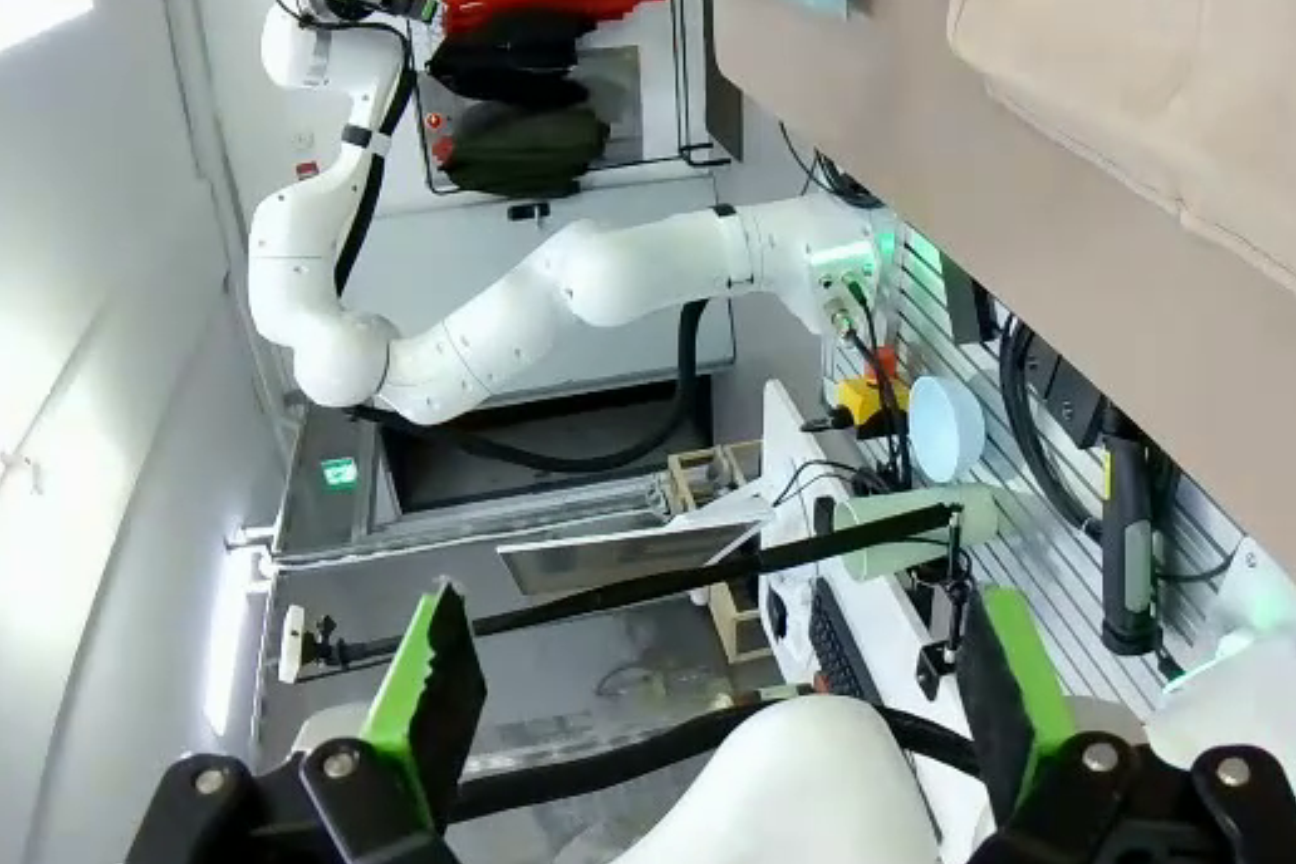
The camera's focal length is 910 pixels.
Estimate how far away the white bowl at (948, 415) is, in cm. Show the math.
True size ≈ 10.4 cm
Edge pixels: (948, 378), (948, 480)
Apparent size = 480 - 378 = 102 px
Distance = focal length × true size / apparent size = 910 × 10.4 / 102 = 92.8 cm
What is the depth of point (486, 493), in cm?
551.8
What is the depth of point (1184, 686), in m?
0.491
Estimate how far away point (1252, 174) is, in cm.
31.9
